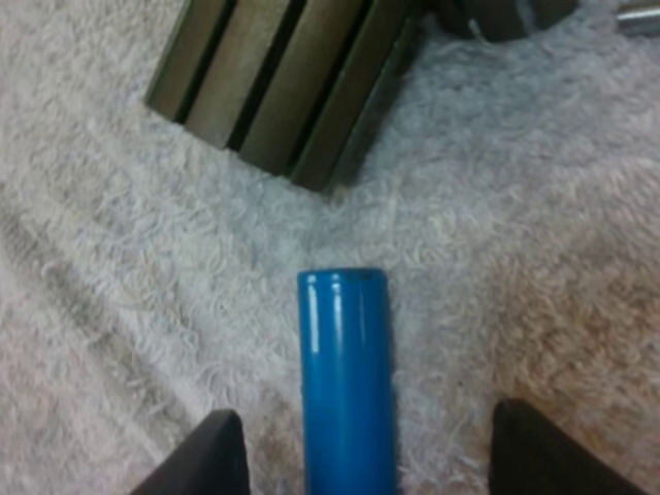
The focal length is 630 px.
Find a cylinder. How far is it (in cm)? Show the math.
Location: (344, 306)
Endpoints: (302, 384), (391, 381)
Size in pixels = √((391 − 302)² + (384 − 381)²) = 89 px
Real size ≈ 1.8 cm
Depth = focal length × real size ÷ size in pixels = 630 × 1.8 ÷ 89 = 12.7 cm
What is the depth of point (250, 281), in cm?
14.5
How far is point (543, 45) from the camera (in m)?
0.120
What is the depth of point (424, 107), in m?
0.129
